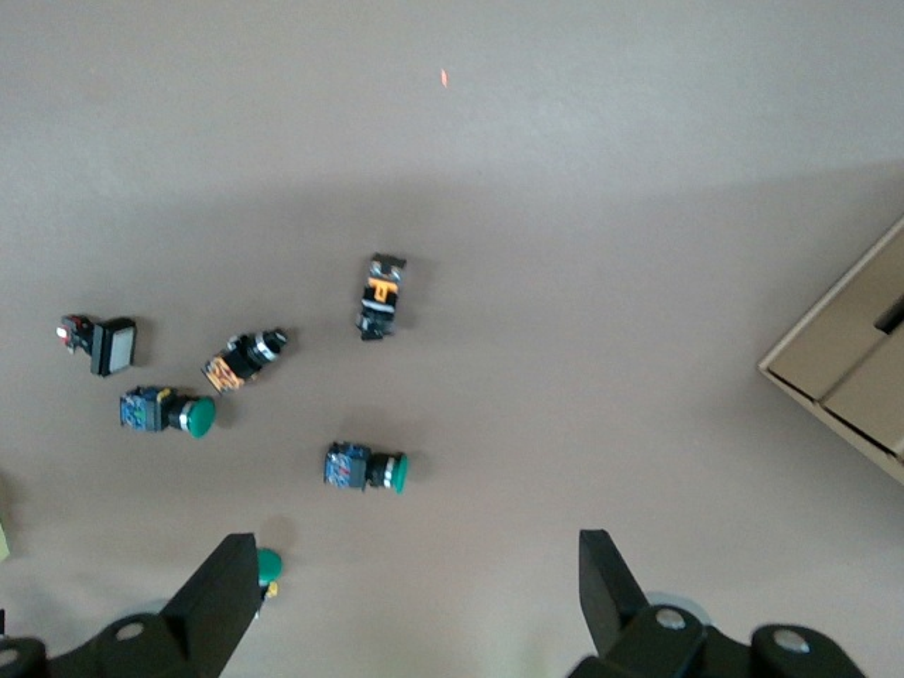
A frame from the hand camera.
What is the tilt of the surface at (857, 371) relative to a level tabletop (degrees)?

88

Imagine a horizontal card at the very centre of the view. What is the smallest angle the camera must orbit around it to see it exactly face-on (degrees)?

18

